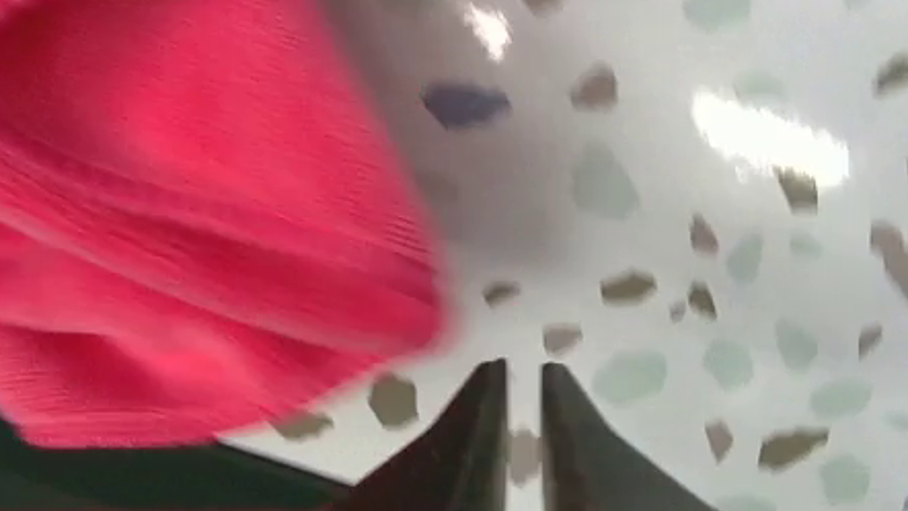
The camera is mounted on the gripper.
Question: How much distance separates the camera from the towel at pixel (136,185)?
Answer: Approx. 0.148 m.

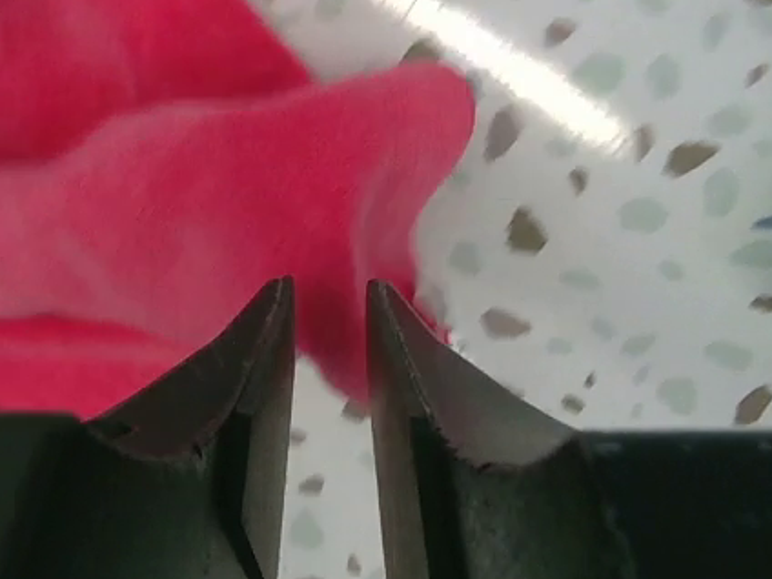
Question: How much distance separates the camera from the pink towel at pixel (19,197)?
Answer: Approx. 0.239 m.

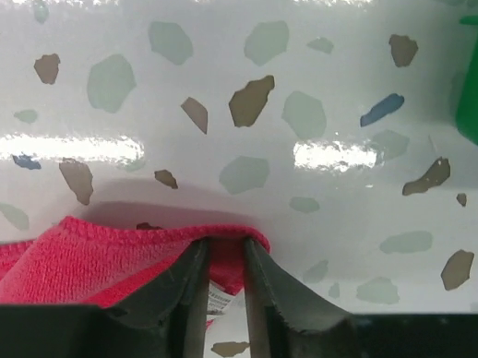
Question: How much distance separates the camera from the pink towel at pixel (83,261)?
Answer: Approx. 0.145 m.

